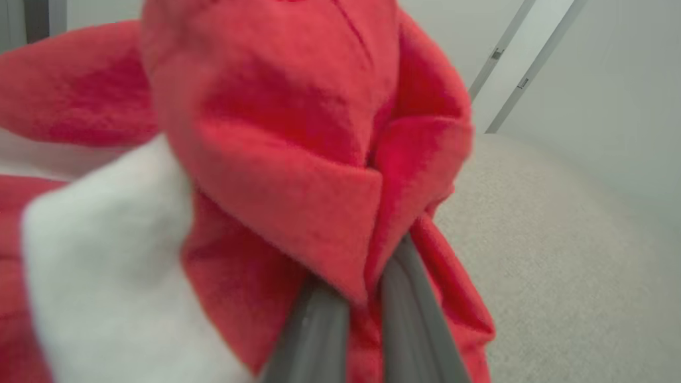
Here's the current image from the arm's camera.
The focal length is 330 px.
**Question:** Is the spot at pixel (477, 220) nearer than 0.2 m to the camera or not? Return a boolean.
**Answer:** false

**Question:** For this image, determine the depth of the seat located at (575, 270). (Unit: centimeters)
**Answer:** 31.9 cm

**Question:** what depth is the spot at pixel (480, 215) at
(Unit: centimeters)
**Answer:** 32.8 cm

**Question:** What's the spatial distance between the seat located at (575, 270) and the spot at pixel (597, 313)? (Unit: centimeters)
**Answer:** 5.2 cm

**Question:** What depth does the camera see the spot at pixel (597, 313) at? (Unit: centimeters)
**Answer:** 27.7 cm

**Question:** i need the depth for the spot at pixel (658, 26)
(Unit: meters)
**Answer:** 0.582 m

